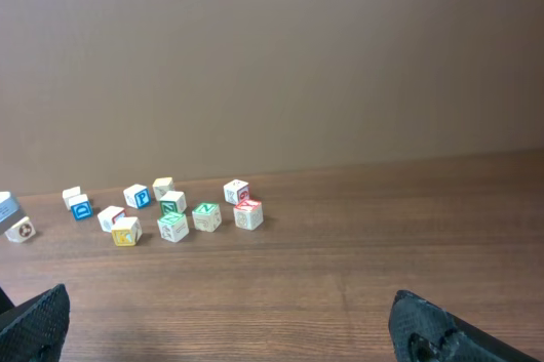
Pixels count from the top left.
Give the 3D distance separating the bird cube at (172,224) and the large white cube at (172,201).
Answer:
approximately 66 millimetres
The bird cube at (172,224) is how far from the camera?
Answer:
approximately 457 millimetres
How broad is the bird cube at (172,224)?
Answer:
approximately 38 millimetres
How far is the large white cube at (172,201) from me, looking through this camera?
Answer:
approximately 517 millimetres
